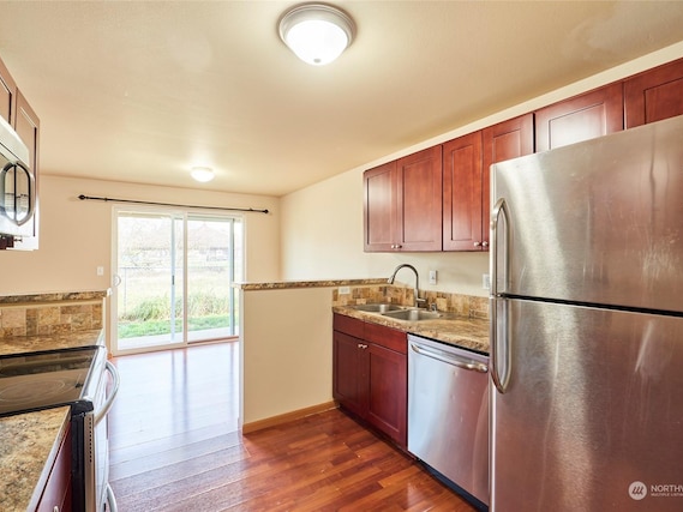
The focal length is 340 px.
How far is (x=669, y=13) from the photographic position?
1.48 m

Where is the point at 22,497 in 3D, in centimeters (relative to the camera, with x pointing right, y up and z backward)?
(-61, -46, -63)

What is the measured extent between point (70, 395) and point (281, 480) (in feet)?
4.49

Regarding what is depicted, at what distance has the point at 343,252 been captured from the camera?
4158 mm

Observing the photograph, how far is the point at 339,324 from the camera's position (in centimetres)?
289

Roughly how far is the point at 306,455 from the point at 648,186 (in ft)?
7.56

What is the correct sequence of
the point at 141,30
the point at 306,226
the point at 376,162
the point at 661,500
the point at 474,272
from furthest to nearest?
the point at 306,226 > the point at 376,162 > the point at 474,272 > the point at 141,30 > the point at 661,500

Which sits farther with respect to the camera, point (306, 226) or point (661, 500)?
point (306, 226)

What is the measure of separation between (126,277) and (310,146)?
10.8 ft

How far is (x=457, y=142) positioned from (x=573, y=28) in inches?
31.6

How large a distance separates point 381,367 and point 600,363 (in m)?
1.47

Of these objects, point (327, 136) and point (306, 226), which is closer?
point (327, 136)

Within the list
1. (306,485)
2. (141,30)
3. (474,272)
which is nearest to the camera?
(141,30)

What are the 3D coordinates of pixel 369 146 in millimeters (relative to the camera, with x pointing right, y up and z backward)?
(259, 1034, -3193)

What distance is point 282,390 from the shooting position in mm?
2741

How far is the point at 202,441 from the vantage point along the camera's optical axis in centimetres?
242

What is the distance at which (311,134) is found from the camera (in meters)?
2.85

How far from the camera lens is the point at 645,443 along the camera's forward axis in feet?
3.52

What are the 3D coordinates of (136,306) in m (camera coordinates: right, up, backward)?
(-2.89, -0.71, -4.66)

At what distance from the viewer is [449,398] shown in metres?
1.90

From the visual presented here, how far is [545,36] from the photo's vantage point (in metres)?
1.61

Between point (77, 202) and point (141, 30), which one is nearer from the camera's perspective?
point (141, 30)

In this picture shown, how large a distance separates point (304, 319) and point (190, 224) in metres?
3.09
